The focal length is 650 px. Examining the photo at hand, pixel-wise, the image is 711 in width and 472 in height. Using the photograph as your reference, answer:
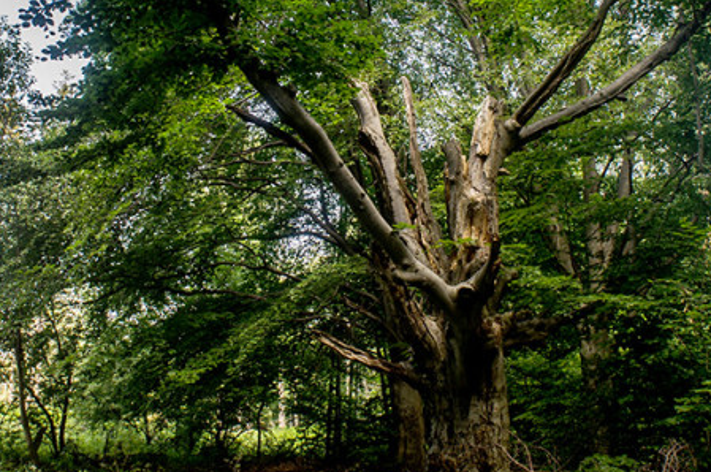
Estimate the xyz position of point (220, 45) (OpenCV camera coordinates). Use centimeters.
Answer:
(-104, -149, 482)

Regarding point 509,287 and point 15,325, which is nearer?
point 509,287

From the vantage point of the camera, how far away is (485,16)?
8.29 m

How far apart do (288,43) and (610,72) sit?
20.7 feet

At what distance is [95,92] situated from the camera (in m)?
6.13

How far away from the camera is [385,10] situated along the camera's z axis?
9663 millimetres

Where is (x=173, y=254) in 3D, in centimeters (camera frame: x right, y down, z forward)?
(-292, 22, 1050)

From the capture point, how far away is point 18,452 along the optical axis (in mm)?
13235

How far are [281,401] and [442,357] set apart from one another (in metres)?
8.59

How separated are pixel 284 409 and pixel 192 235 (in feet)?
18.0

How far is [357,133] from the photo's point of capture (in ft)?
27.0

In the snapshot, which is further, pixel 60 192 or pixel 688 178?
pixel 60 192

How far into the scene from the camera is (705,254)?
7.36 m

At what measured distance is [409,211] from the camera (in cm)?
698

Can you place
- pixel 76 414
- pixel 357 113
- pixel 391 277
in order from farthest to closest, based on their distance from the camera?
pixel 76 414 > pixel 357 113 > pixel 391 277

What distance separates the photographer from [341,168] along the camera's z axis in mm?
5369

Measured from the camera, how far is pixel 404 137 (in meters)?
9.63

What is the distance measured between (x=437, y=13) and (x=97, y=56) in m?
6.02

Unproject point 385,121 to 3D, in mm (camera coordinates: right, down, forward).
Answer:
(445, -1769, 9625)

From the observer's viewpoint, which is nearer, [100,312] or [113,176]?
[113,176]

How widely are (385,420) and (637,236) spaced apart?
7.91 meters

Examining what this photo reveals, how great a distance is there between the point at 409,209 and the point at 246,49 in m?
2.77

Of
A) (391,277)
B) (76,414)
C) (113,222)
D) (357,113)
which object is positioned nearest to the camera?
(391,277)
